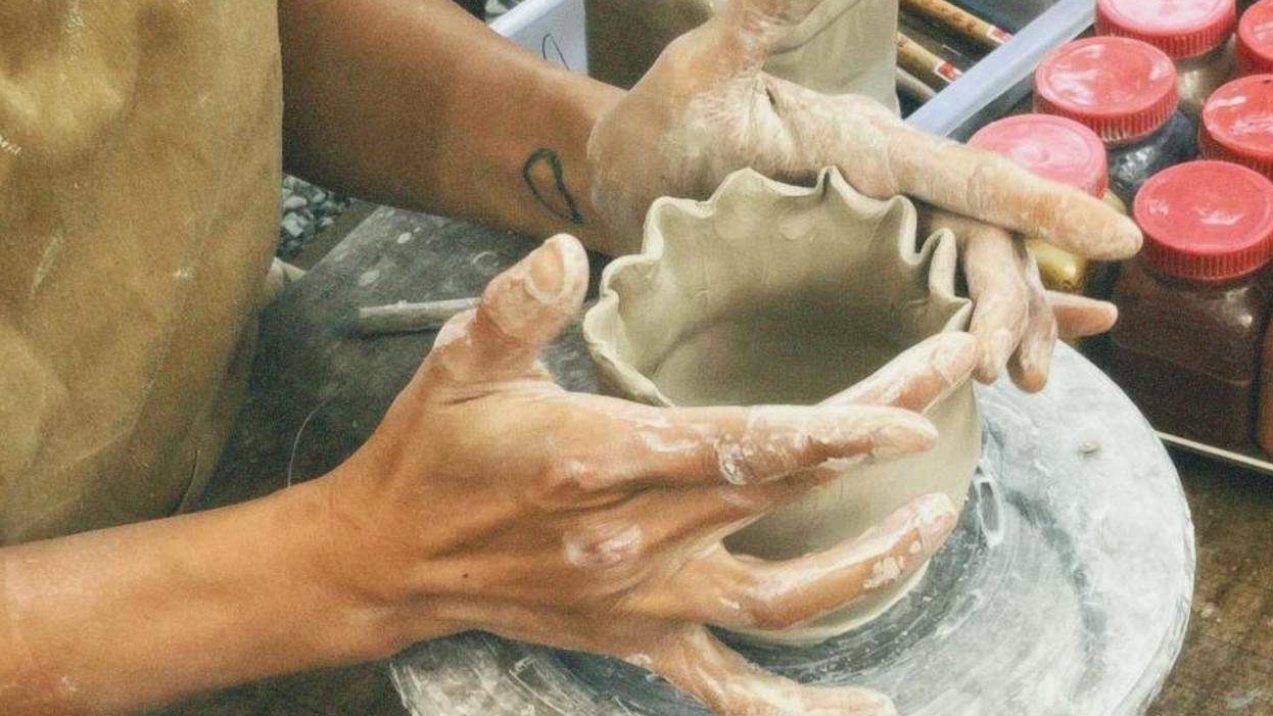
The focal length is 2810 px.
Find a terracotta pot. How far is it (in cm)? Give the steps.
Pixel: (791, 339)
Edge pixels: (689, 200), (922, 572)
Apparent size = √((922 - 689)² + (572 - 200)²) = 439 px
Physical size ≈ 13.3 cm
Distance = focal length × physical size / apparent size = 2810 × 13.3 / 439 = 85.1 cm
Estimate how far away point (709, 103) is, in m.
0.928
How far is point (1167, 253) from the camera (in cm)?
97.7
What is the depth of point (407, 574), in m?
0.819
